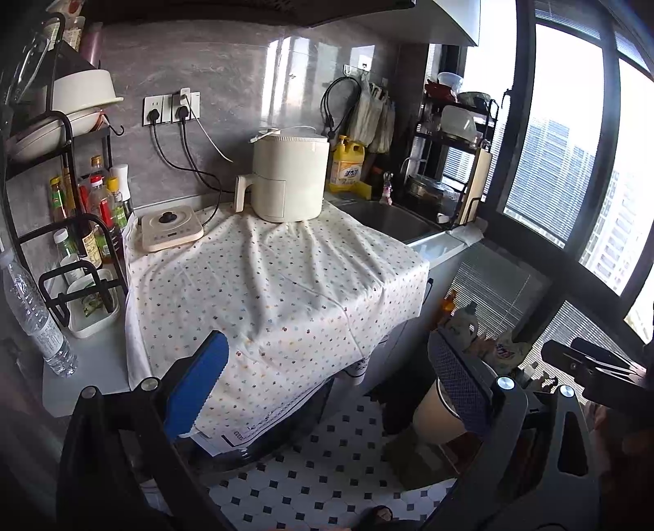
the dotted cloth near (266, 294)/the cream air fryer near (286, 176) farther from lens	The cream air fryer
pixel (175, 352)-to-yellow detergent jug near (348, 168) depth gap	66 cm
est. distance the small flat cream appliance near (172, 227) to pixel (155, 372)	43 cm
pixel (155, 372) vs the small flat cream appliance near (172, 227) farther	The small flat cream appliance near (172, 227)
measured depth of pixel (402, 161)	104 cm
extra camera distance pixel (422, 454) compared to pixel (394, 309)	9 cm
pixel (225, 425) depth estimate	38 cm
